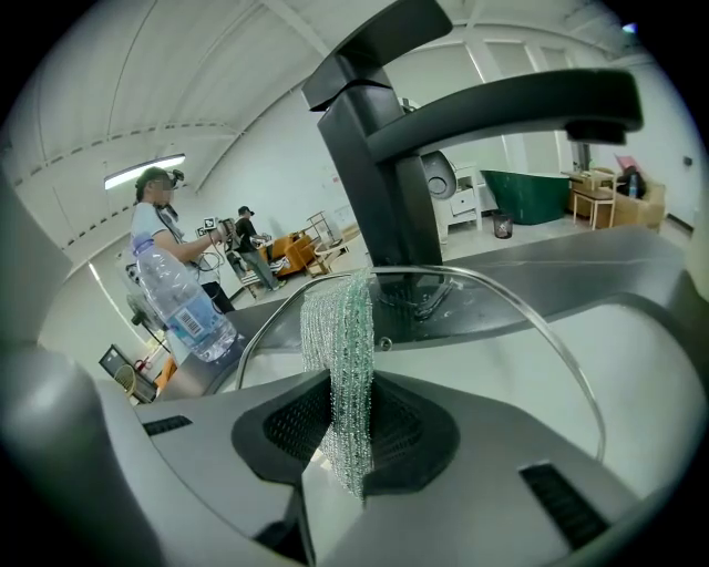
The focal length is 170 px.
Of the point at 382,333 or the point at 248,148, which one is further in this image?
the point at 248,148

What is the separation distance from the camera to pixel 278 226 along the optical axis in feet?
9.148

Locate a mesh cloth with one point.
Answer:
(343,364)

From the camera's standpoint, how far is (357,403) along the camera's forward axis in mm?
85

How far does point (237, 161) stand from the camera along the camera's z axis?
2.225 m

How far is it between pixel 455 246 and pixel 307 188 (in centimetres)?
223.1

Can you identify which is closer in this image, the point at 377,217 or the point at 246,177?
the point at 377,217

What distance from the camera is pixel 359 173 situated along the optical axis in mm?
90

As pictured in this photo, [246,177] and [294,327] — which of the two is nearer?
[294,327]

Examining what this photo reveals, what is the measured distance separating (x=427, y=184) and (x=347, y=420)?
158mm

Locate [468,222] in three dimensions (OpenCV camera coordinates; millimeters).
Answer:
(1557, -866, 1876)

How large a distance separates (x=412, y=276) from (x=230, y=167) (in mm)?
3861

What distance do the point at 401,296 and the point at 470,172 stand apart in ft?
7.109

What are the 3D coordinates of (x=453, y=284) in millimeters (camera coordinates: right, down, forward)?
(86, -2, 127)

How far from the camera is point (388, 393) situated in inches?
2.95

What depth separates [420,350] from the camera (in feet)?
0.366

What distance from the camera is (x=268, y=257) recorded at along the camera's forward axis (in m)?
2.761

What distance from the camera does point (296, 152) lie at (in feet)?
6.689
